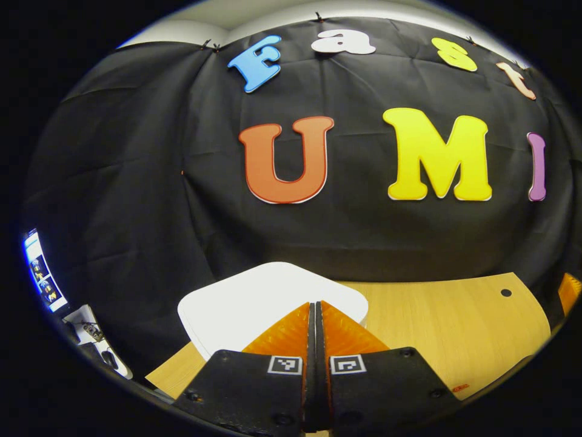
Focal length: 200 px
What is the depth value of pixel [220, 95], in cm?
57.8cm
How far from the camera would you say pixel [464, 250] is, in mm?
410mm
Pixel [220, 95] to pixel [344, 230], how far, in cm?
73.1cm
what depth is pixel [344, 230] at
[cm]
52.3cm
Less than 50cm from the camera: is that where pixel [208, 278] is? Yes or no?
no
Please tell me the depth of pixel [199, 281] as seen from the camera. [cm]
69.8cm
